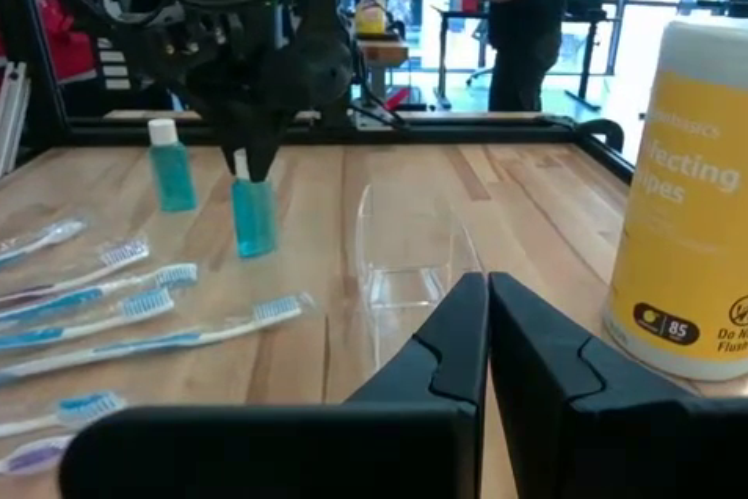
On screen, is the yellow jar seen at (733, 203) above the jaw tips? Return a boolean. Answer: true
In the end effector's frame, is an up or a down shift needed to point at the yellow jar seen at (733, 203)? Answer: down
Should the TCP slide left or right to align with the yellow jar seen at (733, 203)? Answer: right
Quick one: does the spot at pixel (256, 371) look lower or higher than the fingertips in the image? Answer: lower
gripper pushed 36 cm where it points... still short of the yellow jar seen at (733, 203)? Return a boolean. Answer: false
